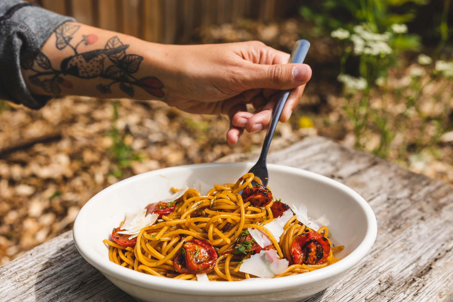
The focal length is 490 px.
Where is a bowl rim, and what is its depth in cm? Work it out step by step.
Position in the image: (229, 286)
Edge pixels: (79, 252), (374, 241)
Apparent size = √((374 - 79)² + (252 - 241)²) = 295 px
Real size ≈ 21.4 cm
Depth = focal length · real size / apparent size = 490 · 21.4 / 295 = 35.5 cm
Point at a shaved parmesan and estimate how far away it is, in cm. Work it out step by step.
Position in the image: (264, 264)
Edge pixels: (239, 267), (289, 262)
Apparent size = √((289 - 239)² + (267 - 262)²) = 50 px
Real size ≈ 4.1 cm
Depth = focal length · real size / apparent size = 490 · 4.1 / 50 = 40.2 cm
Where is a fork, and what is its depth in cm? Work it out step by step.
Position in the image: (276, 116)
Edge pixels: (254, 185), (303, 40)
Apparent size = √((303 - 254)² + (185 - 40)²) = 153 px
Real size ≈ 16.1 cm
Depth = focal length · real size / apparent size = 490 · 16.1 / 153 = 51.6 cm
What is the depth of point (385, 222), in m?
0.56
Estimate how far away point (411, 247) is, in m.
0.52
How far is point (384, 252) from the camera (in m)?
0.51
